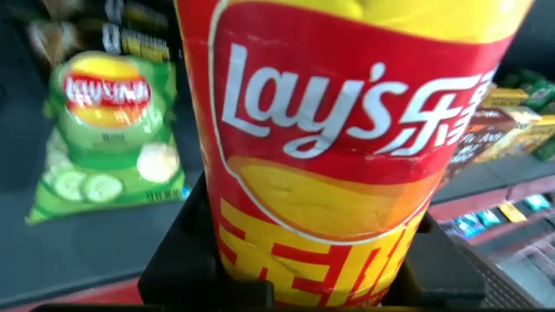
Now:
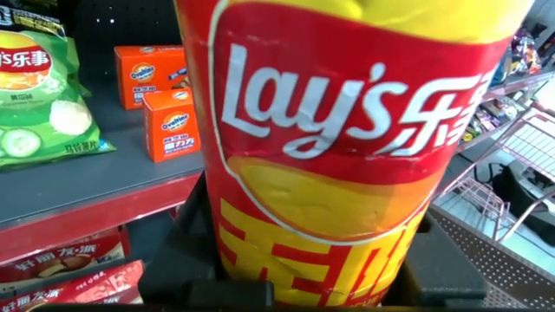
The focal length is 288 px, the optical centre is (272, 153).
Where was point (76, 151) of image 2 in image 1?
[157, 199]
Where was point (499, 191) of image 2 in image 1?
out of view
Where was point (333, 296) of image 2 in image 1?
moved
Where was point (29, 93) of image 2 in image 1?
[122, 132]
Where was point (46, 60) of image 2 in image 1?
[146, 92]
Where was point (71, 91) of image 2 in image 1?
[164, 131]
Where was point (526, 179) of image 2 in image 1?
out of view
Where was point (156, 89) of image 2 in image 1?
hidden
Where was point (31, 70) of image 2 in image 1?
[129, 104]
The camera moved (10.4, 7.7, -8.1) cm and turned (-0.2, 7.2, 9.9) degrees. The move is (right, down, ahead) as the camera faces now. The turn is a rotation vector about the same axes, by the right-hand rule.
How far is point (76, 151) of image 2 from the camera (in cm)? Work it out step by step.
In image 1: (157, 199)
Lens distortion: small
Without the rotation = (157, 199) rotated by (0.2, -7.2, -9.9) degrees = (123, 224)
Parallax in y = 224 - 151 = 73 px
Pixels from centre = 224 - 153 = 71 px
Depth = (focal length * move down - pixels from centre * move ahead) / parallax = (288 * 7.7 - 71 * (-8.1)) / 73 = (2217.6 - (-575.1)) / 73 = 2792.7 / 73 = 38.3 cm
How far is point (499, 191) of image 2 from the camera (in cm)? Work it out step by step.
In image 1: out of view, so can't triangulate
Depth by eye: about 187.7 cm
